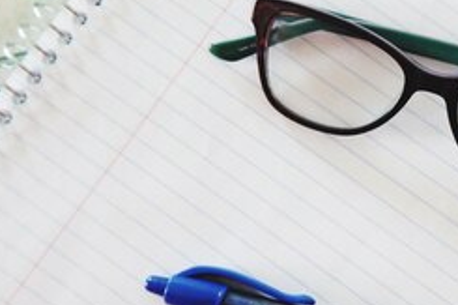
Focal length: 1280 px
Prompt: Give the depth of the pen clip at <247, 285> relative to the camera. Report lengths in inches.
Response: 15.4 inches.

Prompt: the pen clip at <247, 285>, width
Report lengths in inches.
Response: 0.2 inches.

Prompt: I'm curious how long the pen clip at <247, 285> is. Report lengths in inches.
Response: 1.6 inches.

